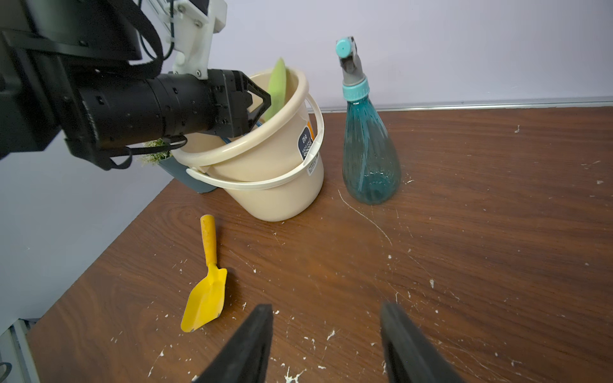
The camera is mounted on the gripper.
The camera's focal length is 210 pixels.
- If you stood behind the camera looking the way it points, which hand would be on the side of the yellow scoop at x=205, y=301: right or left? Return JSON.
- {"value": "left"}
- In a left-right flipped copy of this picture, which side would the spray bottle at x=371, y=165 be on relative to the yellow scoop at x=205, y=301, left or right? Return JSON.
- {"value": "left"}
- Sideways bump of the spray bottle at x=371, y=165 with the gripper: leading edge is left or right, camera view? Return JSON.
- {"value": "right"}
